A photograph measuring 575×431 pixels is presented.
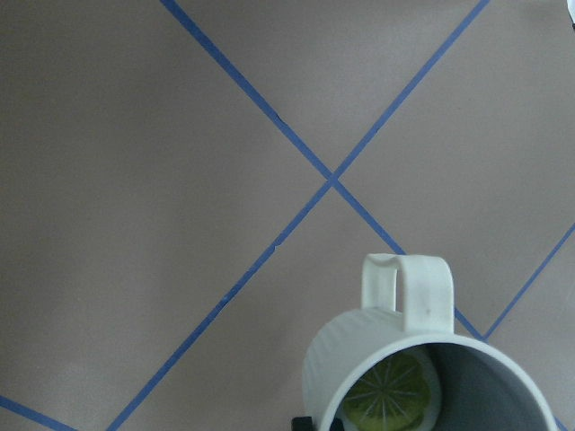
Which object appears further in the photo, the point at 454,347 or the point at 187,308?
the point at 187,308

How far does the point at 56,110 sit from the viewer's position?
1.216 ft

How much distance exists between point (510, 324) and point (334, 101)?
1.591 ft

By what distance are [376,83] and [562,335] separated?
1.956ft

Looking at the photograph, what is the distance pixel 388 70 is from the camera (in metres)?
0.487

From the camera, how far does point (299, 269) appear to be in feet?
1.656

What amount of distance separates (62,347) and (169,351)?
107mm

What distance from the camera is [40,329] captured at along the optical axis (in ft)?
1.336

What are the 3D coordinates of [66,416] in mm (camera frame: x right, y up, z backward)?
(-232, -208, -436)

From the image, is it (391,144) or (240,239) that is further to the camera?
(391,144)

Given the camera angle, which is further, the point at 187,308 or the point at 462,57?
the point at 462,57

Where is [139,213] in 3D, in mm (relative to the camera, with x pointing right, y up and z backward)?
(-148, 5, -418)

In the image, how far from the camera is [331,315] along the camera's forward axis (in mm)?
538

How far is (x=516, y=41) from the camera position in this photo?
54.9 centimetres

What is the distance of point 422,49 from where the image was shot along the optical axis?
1.633ft

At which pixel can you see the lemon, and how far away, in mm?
(386, 397), 230 mm

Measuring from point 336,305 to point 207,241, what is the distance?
0.194 m

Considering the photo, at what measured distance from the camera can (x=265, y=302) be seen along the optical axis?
0.497 meters
